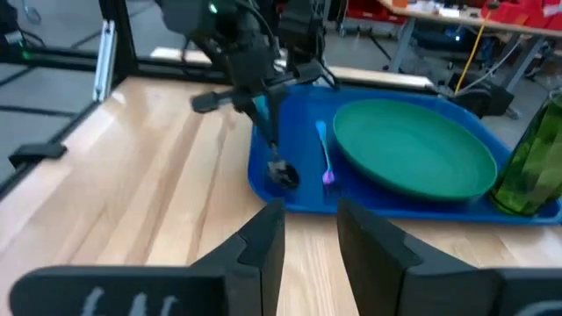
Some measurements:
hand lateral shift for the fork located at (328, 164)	58 millimeters right
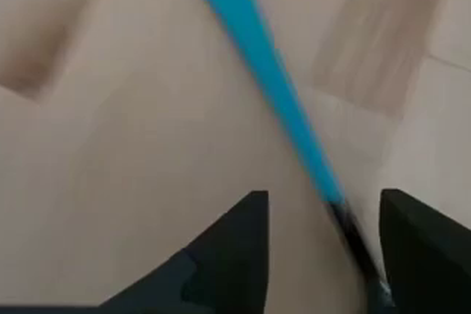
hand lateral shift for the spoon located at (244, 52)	19 millimeters left
